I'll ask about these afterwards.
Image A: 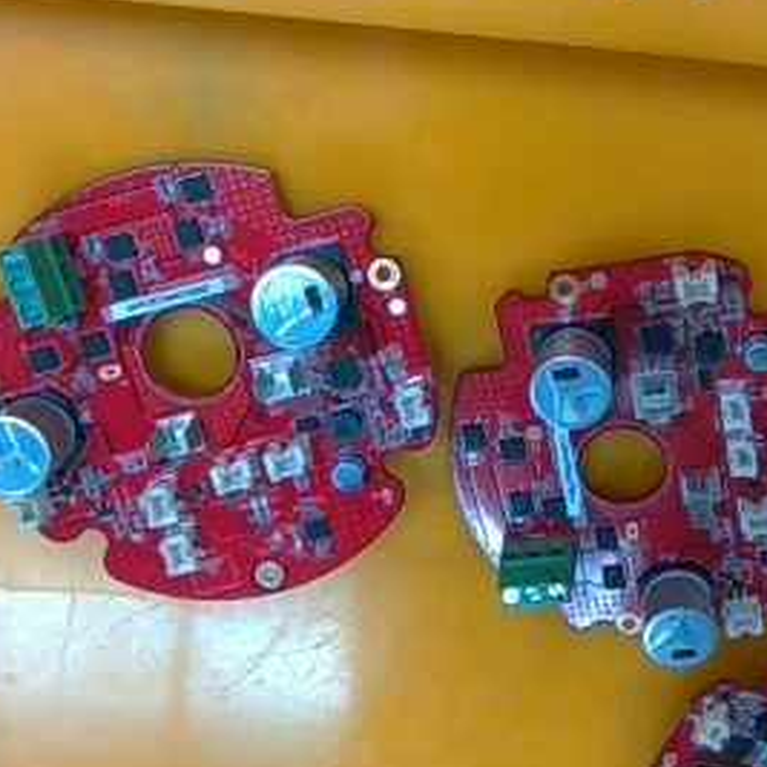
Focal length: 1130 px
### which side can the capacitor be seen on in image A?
left

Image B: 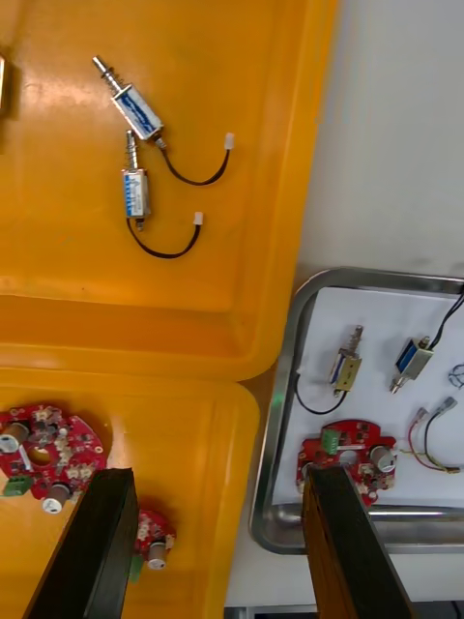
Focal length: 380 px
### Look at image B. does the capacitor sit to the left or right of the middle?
right

